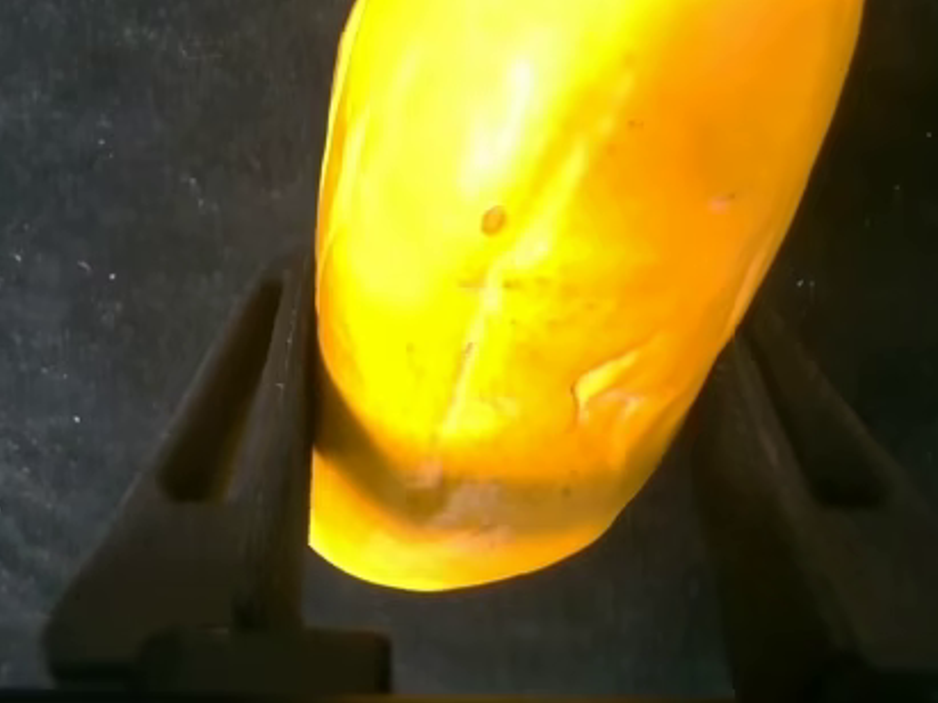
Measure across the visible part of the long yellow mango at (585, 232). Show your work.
True size ≈ 6.0 cm
Edges: (321, 198), (772, 256)
Apparent size = sqrt((772 - 321)^2 + (256 - 198)^2) = 455 px
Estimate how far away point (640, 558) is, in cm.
16.6
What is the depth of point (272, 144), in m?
0.12
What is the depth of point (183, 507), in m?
0.09
